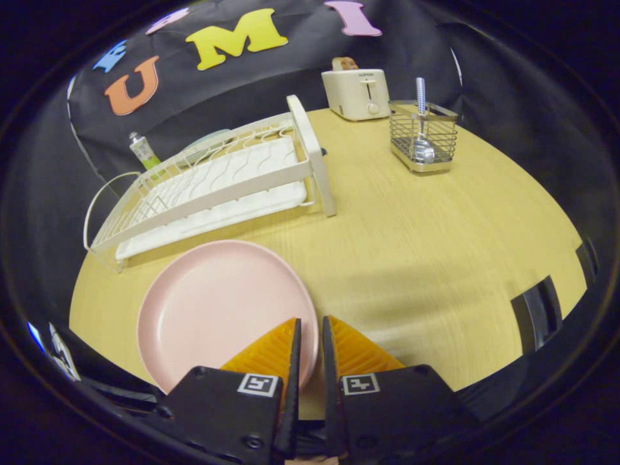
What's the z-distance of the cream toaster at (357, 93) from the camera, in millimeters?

359 millimeters.

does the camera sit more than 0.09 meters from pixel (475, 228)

Yes

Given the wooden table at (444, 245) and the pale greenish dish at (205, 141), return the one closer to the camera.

The wooden table, by the look of it.

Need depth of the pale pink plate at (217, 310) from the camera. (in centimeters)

Maybe 17.7 centimeters.

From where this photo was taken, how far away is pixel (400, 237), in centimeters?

Around 19.5 centimeters.

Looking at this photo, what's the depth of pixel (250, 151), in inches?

Depth: 15.5 inches.

